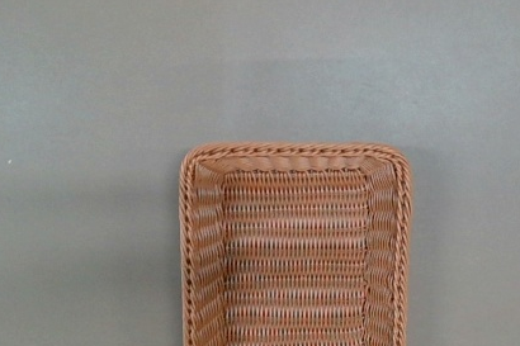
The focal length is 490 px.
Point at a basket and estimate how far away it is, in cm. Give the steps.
Location: (198, 292)
Edges: (183, 294), (406, 294)
Size in the image = 406 - 183 = 223 px
True size ≈ 24.2 cm
Distance from the camera = focal length * true size / size in the image = 490 * 24.2 / 223 = 53.2 cm
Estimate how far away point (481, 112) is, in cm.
57.4
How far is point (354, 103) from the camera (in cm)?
56.9
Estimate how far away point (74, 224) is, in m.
0.576
